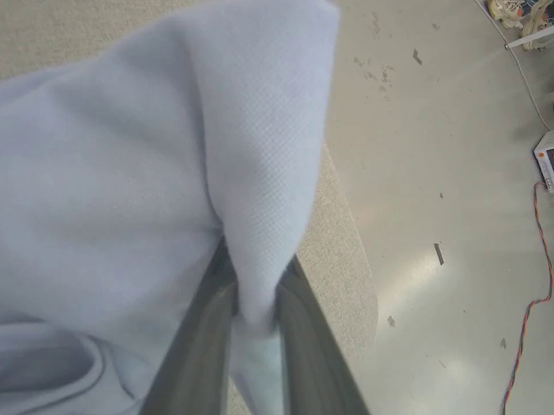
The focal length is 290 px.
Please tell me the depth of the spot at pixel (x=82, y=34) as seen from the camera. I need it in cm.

Around 15.5 centimeters

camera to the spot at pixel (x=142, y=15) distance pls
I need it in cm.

Around 17.9 centimeters

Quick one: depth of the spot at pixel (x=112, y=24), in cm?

Around 16.6 centimeters

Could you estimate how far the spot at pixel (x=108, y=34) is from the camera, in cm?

Around 16.3 centimeters

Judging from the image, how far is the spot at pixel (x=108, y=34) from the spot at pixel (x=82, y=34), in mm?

Around 15 millimeters

